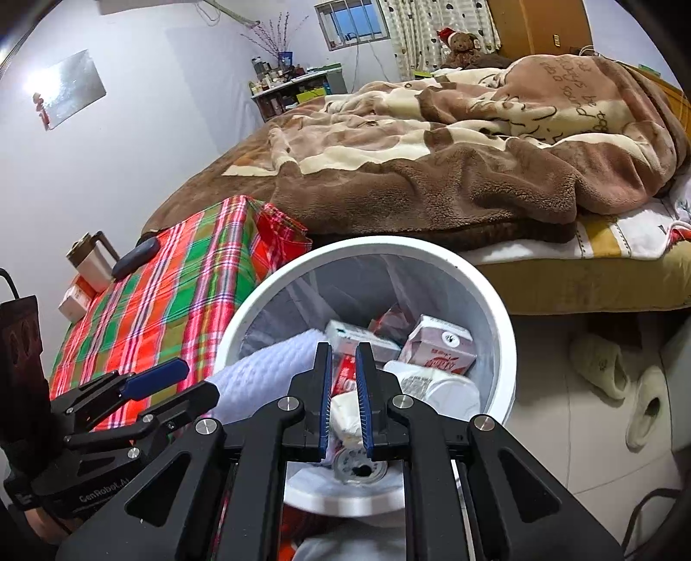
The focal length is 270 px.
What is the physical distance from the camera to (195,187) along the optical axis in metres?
0.656

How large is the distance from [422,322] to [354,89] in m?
2.507

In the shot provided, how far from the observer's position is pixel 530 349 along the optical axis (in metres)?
0.602

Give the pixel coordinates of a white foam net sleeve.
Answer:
(268, 367)

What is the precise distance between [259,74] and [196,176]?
1.959 metres

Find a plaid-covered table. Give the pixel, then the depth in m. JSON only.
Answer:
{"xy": [173, 294], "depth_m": 0.326}

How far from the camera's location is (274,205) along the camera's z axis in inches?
18.92

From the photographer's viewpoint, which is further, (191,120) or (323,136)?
(191,120)

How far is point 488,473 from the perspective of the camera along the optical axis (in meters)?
0.045

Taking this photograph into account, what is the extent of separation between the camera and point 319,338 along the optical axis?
207 millimetres

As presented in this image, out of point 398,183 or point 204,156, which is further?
point 204,156

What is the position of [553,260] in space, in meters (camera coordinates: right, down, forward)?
(0.362, -0.044, 0.339)

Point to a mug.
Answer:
(93, 259)

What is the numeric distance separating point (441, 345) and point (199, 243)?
0.398 meters

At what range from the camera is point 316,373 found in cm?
9.4

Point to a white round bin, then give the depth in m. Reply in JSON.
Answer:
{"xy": [432, 250], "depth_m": 0.228}

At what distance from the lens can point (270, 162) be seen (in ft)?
2.290

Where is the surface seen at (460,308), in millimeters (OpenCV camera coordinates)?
(109, 20, 221)

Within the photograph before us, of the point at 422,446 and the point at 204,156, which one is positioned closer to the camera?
the point at 422,446

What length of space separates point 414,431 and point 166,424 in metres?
0.123

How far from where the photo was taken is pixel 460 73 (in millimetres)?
755
